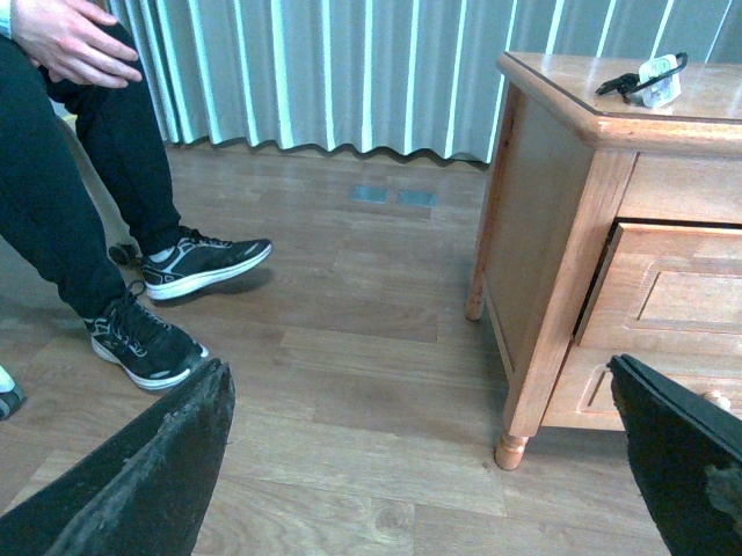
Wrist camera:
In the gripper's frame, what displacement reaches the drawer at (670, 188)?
right by 26.0 centimetres / down by 6.4 centimetres / forward by 32.0 centimetres
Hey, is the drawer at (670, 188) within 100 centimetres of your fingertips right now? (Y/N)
Y
